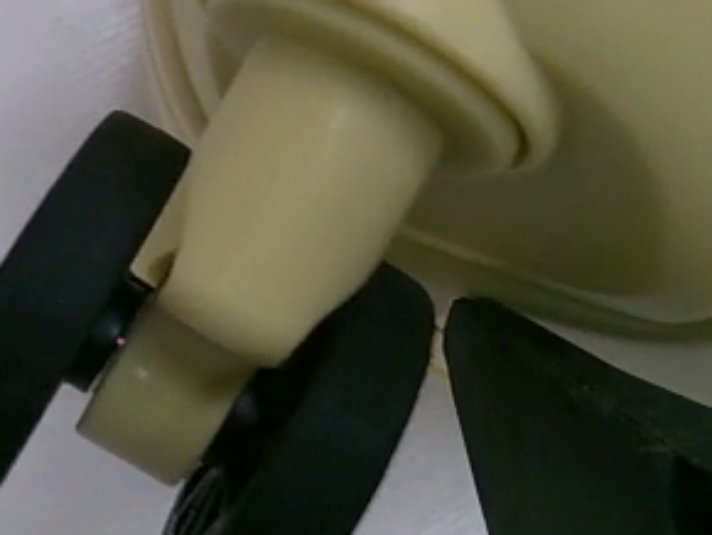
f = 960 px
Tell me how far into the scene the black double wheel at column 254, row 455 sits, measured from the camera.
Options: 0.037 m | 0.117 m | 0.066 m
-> 0.117 m
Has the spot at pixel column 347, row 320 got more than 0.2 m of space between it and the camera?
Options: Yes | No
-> No
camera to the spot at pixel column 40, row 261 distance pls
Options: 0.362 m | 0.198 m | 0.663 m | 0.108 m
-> 0.108 m
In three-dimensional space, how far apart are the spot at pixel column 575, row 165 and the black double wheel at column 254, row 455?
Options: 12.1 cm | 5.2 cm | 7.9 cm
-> 5.2 cm
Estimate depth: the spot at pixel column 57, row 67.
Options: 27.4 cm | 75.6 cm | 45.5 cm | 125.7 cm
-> 27.4 cm
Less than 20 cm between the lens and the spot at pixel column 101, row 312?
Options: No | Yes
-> Yes
